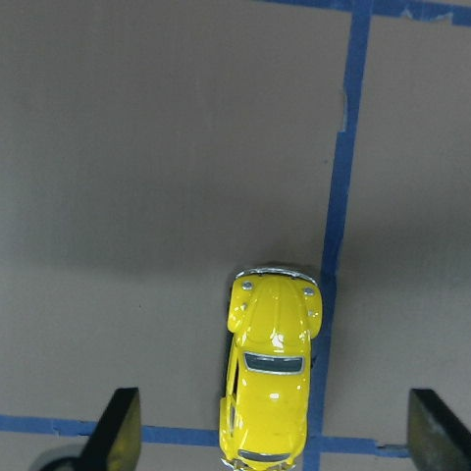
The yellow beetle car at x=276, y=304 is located 7 centimeters from the end effector's fingertips.
